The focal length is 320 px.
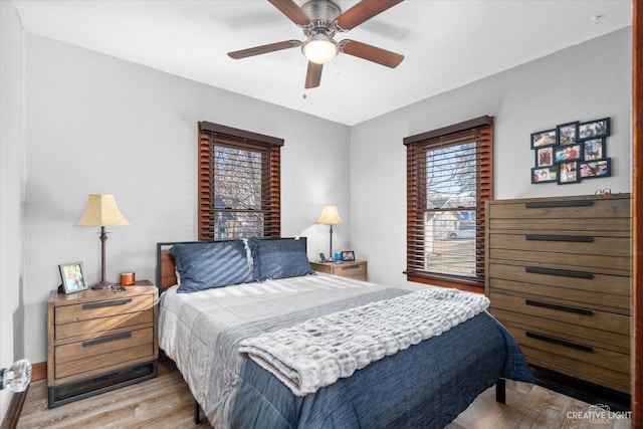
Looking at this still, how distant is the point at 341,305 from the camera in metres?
2.08

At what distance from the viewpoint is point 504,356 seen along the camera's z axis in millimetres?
2014

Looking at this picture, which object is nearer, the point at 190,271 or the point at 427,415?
the point at 427,415

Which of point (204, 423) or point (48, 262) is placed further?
point (48, 262)

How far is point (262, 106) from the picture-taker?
3.72 meters

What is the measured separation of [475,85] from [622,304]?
2250 millimetres

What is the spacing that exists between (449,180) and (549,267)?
141 centimetres

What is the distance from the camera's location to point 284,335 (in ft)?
4.79

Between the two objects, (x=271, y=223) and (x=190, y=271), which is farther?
(x=271, y=223)

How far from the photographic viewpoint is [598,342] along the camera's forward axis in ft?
6.97

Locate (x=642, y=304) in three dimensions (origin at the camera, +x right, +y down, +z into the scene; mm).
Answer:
(381, 107, 380)

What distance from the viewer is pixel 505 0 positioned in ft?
6.79

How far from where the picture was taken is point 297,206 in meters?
4.01

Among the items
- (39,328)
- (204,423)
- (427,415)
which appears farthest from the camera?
(39,328)

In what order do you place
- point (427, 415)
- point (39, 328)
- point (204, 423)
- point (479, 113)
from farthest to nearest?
point (479, 113) > point (39, 328) > point (204, 423) > point (427, 415)

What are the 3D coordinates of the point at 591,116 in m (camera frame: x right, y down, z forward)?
(2.10, -0.77, 2.50)

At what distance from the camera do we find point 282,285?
111 inches

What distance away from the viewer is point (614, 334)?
206 centimetres

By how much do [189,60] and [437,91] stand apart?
2.52m

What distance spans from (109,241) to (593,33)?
4.18 meters

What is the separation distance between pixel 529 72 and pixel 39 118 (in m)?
4.06

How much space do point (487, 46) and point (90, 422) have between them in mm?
3863

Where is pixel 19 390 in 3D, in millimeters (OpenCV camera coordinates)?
(-747, 435, 794)
